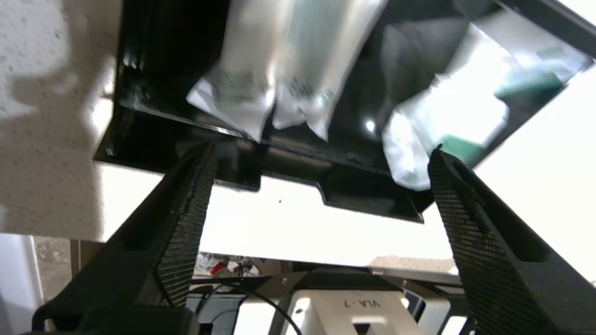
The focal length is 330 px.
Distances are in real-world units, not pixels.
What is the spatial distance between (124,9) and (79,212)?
0.17 meters

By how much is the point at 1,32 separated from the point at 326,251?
294 millimetres

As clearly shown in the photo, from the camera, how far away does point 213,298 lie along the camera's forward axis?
16.82 inches

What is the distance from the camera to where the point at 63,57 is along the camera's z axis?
0.567ft

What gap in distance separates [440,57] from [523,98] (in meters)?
0.05

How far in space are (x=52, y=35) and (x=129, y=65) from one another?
3.8 centimetres

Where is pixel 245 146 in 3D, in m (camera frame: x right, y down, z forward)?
(-0.034, -0.013, 0.210)

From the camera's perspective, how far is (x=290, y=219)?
296 mm

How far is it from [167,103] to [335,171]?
0.12 metres

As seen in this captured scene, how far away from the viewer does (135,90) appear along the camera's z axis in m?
0.18

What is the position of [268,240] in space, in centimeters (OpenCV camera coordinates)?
(-2.9, 7.0, 31.3)

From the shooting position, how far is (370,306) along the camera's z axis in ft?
1.60

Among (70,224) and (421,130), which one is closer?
(421,130)

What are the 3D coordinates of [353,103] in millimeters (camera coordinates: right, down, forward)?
(36, -41, 215)

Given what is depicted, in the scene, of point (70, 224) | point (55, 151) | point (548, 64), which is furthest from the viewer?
point (70, 224)

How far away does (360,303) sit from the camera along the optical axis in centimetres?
48.6

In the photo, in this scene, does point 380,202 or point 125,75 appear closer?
point 125,75

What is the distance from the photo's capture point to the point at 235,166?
19.4cm

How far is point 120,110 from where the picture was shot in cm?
17.9

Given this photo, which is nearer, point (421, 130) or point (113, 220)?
point (421, 130)

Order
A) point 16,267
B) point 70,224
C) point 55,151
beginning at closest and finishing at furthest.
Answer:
point 55,151 < point 70,224 < point 16,267

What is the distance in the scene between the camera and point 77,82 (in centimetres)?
18.3

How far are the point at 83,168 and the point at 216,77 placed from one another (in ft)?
0.40
